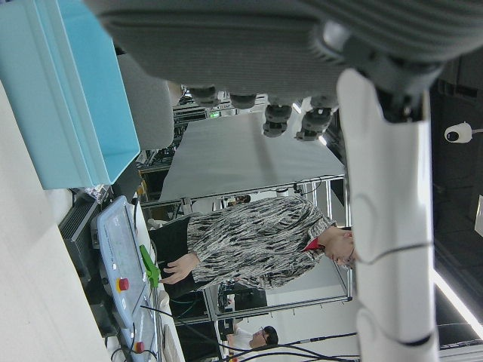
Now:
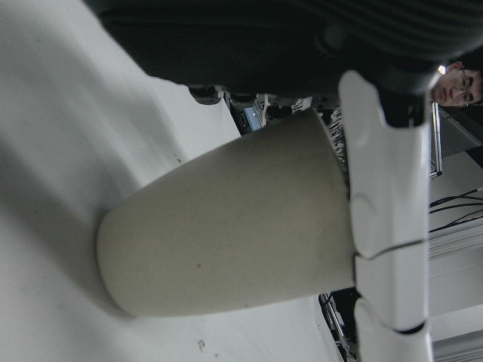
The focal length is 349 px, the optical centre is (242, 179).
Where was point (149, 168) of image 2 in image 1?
out of view
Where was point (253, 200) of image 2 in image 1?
out of view
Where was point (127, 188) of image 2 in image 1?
out of view
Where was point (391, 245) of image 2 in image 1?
moved
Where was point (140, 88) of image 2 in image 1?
out of view
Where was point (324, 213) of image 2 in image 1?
out of view
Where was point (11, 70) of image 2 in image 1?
out of view
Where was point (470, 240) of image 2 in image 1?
out of view
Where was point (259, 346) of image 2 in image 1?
out of view
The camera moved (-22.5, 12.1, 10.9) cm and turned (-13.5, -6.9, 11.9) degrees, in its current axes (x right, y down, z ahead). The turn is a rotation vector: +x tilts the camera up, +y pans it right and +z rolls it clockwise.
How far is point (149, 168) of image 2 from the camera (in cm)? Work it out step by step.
Same point in image 1: out of view, so can't triangulate
Estimated depth ≈ 23.1 cm
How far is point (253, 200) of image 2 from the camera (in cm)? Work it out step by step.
Same point in image 1: out of view, so can't triangulate
Estimated depth ≈ 11.1 cm
